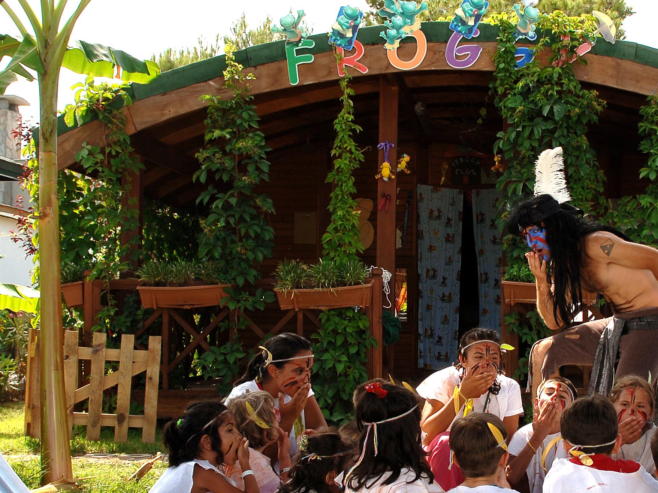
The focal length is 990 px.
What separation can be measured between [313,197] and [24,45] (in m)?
5.71

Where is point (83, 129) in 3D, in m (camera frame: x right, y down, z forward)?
(-2.26, -1.08, 9.58)

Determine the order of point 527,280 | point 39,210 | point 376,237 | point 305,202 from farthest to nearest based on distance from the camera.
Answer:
point 305,202 > point 376,237 > point 527,280 > point 39,210

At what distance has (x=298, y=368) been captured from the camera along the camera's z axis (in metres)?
4.76

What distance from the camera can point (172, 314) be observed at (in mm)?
9386

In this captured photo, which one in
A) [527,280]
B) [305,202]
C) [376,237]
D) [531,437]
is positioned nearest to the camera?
[531,437]

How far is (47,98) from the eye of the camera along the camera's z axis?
6626 mm

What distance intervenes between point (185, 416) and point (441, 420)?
1.36 metres

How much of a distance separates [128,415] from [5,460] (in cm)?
413

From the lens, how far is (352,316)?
29.2 feet

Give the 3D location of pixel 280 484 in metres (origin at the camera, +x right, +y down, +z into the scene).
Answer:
(-0.20, 1.03, 4.27)

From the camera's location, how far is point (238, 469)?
4239 mm

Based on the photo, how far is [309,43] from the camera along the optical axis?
9.30 m

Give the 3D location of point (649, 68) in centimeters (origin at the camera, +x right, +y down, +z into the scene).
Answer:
(288, -160, 870)

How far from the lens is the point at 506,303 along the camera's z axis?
8.54 meters

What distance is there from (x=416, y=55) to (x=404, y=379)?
400 cm

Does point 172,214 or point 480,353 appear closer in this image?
point 480,353

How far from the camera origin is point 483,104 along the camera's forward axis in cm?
1104

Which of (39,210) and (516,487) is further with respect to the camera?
(39,210)

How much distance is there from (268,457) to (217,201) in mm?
5158

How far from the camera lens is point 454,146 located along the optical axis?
12.0m

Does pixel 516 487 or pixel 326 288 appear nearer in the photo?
pixel 516 487

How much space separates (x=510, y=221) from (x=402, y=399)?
1.26 m
